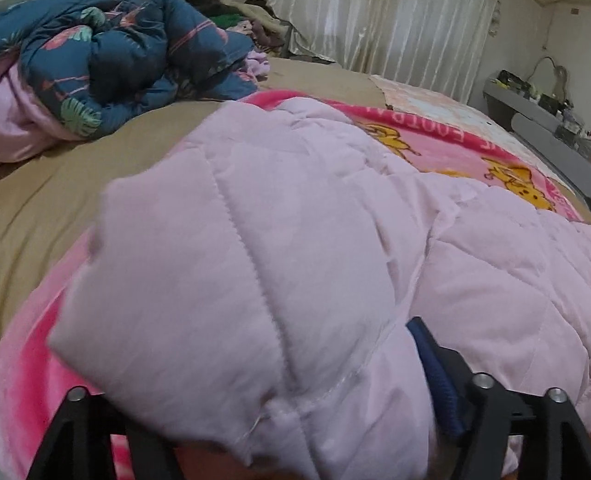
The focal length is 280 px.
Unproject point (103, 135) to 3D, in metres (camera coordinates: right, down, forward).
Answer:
(-0.416, -0.227, 0.479)

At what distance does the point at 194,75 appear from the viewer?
640mm

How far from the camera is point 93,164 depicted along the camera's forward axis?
0.39 meters

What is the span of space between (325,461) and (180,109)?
73.0 centimetres

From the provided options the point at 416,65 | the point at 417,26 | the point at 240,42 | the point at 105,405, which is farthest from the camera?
the point at 416,65

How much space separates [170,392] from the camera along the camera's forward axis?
54mm

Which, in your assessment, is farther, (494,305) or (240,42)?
(240,42)

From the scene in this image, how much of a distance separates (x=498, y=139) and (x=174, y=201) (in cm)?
117.9

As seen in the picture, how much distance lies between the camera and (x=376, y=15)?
1867mm

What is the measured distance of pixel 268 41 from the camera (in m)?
1.85

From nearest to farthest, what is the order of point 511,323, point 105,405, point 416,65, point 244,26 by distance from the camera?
point 105,405
point 511,323
point 244,26
point 416,65

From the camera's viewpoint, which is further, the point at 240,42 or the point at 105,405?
the point at 240,42

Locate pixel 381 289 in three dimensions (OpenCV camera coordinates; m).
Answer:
(0.028, 0.016, 0.089)

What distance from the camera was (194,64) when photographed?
1.992 ft

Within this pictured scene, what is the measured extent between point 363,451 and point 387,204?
0.12 meters

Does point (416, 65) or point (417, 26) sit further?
point (416, 65)

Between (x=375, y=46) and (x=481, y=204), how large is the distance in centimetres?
264.4

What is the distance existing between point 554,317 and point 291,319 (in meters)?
0.13

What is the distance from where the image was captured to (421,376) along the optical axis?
0.08 m

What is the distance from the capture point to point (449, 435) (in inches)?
2.26

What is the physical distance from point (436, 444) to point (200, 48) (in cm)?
79.8

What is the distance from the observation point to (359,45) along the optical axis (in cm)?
207.9

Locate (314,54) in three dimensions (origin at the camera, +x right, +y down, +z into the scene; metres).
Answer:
(0.141, -1.673, 2.161)
